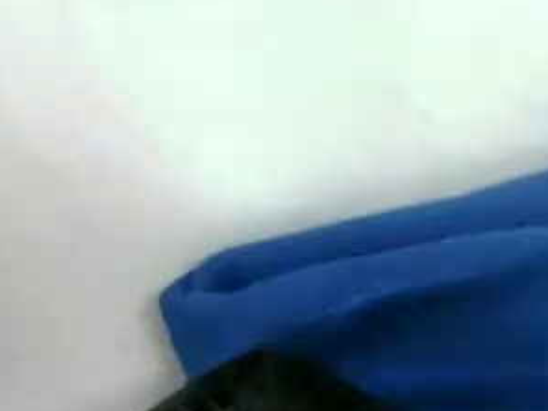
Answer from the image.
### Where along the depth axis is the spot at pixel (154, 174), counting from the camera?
116 mm.

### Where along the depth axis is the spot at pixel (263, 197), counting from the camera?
117 mm.

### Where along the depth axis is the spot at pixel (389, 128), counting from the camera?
114 mm.

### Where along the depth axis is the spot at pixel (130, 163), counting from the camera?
116 mm.

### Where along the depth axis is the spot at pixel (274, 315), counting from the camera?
120 mm.

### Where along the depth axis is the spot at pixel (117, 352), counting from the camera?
124 mm.

